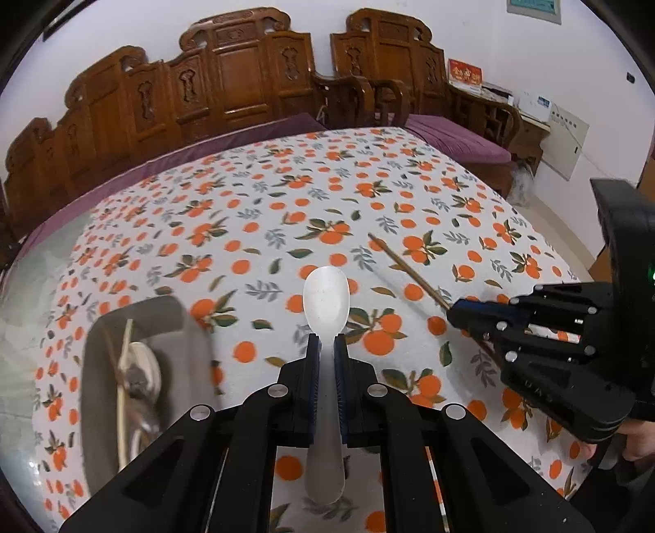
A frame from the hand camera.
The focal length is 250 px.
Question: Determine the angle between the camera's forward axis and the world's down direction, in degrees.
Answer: 42°

